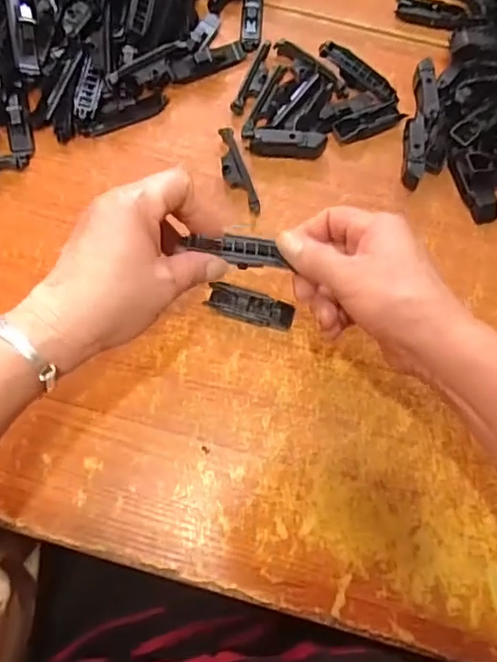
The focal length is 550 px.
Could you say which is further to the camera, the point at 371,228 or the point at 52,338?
the point at 371,228

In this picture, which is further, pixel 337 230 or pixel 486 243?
pixel 486 243

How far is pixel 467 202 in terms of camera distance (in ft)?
1.490

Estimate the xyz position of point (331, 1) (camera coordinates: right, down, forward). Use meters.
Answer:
(0.080, -0.317, 0.523)

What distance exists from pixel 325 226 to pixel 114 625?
343mm

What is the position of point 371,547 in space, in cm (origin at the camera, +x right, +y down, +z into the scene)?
(8.3, 14.5, 37.1)

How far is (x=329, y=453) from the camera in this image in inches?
15.37

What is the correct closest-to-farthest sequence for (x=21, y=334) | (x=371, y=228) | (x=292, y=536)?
(x=21, y=334)
(x=371, y=228)
(x=292, y=536)

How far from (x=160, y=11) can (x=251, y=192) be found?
0.605 feet

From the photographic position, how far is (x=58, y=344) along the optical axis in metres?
0.274

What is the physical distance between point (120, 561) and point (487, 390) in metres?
0.252

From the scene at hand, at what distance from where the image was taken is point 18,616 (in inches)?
15.39

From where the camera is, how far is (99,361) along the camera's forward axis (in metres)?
0.404

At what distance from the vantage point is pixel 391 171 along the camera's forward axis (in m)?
0.468

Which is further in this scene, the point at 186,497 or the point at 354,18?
the point at 354,18

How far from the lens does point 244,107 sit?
48.2cm

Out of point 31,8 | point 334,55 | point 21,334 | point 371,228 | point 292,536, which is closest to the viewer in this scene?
point 21,334

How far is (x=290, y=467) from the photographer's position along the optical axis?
386 millimetres

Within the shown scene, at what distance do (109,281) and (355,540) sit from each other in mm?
236

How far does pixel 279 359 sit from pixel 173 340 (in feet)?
0.267

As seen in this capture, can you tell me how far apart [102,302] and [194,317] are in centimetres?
13.8

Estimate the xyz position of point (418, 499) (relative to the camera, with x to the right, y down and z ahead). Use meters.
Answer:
(0.118, 0.116, 0.382)

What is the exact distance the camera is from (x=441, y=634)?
353mm
